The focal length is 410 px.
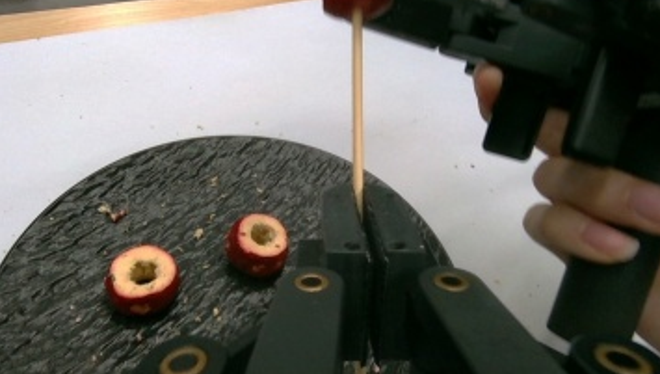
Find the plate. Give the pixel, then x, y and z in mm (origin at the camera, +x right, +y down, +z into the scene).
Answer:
(43, 242), at (-129, 25, 175)

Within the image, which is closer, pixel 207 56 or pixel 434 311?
pixel 434 311

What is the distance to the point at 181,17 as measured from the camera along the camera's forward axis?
40.9 cm

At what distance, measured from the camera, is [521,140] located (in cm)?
16.1

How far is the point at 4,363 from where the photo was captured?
0.139 meters

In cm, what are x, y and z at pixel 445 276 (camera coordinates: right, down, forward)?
(2.1, 1.6, 7.3)

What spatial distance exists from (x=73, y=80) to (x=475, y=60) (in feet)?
0.927

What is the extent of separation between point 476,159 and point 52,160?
299 millimetres

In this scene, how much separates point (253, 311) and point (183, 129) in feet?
0.498

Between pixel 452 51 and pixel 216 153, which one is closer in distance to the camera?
pixel 452 51

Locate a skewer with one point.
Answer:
(356, 112)

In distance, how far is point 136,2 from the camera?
426 mm

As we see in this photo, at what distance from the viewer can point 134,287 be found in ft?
0.535

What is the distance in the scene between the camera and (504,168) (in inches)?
12.87

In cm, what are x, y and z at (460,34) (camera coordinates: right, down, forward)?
(4.5, -5.2, 14.1)

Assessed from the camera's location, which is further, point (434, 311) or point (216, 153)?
point (216, 153)

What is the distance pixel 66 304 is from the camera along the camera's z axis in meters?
0.163

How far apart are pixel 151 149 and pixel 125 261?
3.15 inches

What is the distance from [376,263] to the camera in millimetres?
80
